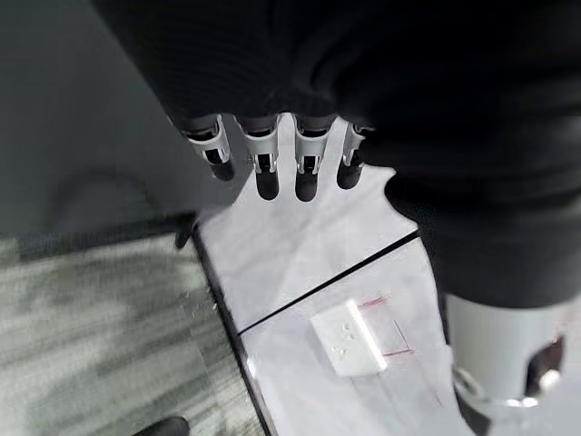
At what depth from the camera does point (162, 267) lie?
701mm

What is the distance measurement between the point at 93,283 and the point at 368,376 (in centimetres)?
59.9

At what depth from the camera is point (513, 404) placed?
9.3 centimetres

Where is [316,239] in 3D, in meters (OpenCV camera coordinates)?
(0.028, 0.007, 0.408)

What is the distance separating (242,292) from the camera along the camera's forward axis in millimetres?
638

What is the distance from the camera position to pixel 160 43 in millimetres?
61

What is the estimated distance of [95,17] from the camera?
0.20 meters

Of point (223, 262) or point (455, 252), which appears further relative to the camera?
point (223, 262)

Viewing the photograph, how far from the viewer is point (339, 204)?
36.4 cm

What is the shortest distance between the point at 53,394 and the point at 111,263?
266mm

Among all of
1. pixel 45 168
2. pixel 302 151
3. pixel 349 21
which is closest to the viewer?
pixel 349 21

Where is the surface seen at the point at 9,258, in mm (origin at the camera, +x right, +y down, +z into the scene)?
(-581, 49, 572)

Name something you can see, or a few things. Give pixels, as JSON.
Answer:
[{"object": "small white label", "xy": [349, 335]}]

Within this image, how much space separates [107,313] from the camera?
61.3 cm

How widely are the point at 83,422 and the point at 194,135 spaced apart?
673 mm

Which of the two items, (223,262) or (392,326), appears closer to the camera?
(392,326)

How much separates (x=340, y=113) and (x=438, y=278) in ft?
0.19

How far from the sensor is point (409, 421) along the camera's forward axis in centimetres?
33.6
